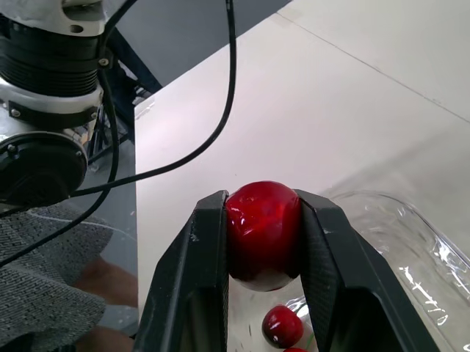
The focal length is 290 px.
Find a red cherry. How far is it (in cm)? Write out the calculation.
Position in the image: (263, 210)
Edge pixels: (263, 181), (263, 290)
Size in pixels = 290 - 181 = 109 px
True size ~ 3.2 cm
Depth = focal length * true size / size in pixels = 290 * 3.2 / 109 = 8.5 cm
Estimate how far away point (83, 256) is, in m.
0.813
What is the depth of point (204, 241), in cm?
6.7
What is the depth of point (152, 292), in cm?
6.1
